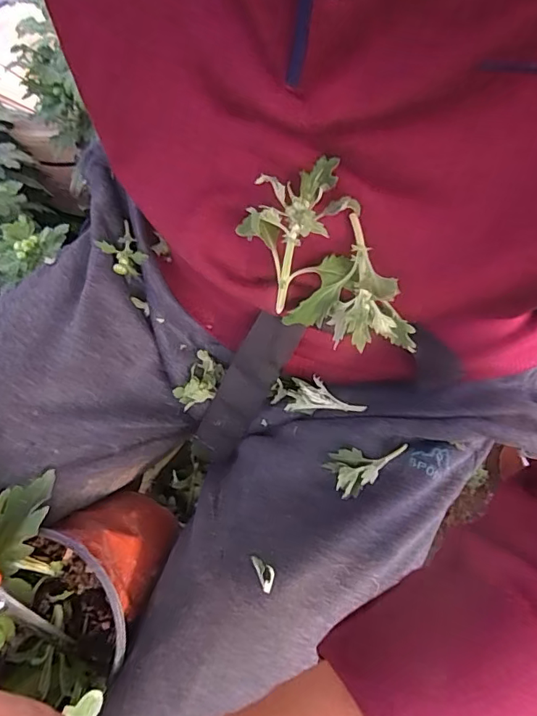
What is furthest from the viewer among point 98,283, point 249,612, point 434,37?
point 98,283

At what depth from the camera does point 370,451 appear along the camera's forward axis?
30.9 cm

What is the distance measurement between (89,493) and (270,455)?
0.436ft

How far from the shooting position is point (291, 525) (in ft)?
0.949

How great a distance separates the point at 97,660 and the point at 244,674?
103 millimetres

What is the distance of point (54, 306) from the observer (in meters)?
0.332

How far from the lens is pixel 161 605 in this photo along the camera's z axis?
0.945 feet

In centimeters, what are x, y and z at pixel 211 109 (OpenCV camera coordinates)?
(-3.2, -13.7, 26.9)

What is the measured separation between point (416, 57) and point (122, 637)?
315 millimetres

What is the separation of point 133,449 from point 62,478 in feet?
0.186

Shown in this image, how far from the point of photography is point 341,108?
216 mm

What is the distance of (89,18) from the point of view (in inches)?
9.69

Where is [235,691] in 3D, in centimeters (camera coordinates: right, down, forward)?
(-1.7, 16.9, 24.7)

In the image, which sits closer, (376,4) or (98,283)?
(376,4)

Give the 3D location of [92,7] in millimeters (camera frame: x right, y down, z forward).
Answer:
(-87, -174, 242)

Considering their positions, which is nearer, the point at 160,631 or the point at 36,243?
the point at 160,631

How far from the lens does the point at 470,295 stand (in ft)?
0.761

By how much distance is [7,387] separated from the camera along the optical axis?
30.0 cm

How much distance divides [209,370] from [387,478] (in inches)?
5.57

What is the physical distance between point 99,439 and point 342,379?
0.568 feet

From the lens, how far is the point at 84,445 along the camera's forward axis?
33.1 centimetres

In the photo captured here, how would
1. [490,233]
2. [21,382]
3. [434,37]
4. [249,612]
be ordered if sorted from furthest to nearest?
1. [21,382]
2. [249,612]
3. [490,233]
4. [434,37]

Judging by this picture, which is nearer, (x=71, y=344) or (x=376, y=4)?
(x=376, y=4)
